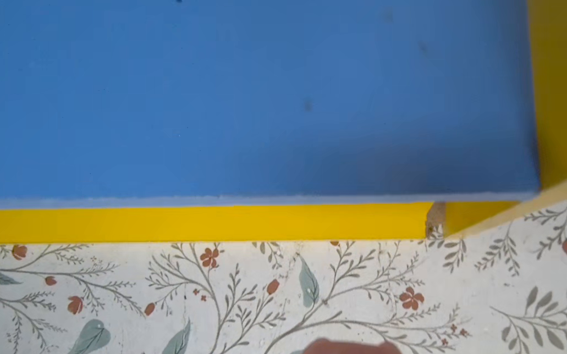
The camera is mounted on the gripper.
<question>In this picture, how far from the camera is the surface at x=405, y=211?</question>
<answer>Estimated at 0.227 metres.</answer>
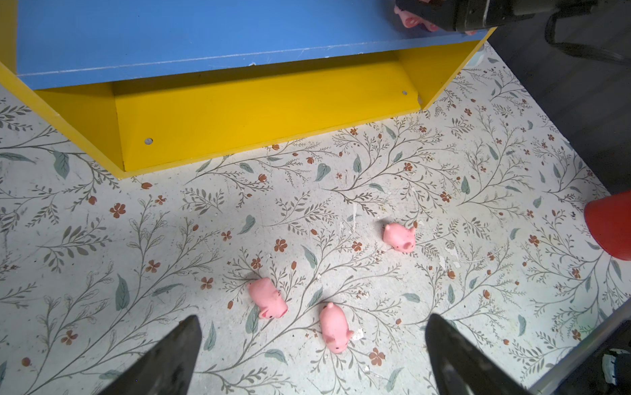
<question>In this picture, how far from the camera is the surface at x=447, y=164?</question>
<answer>Estimated at 0.402 metres.</answer>
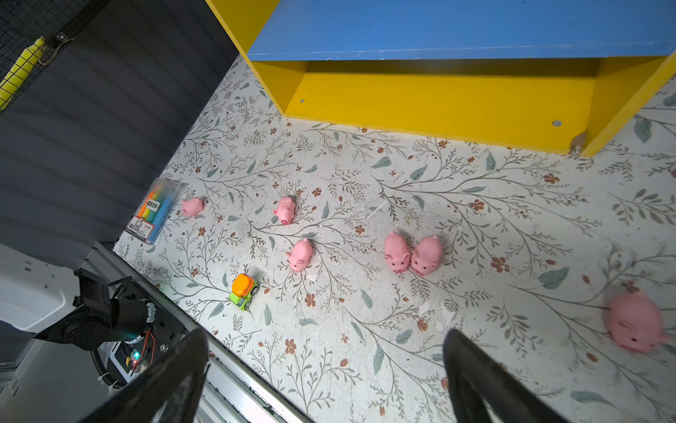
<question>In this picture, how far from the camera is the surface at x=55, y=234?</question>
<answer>Estimated at 0.540 metres.</answer>
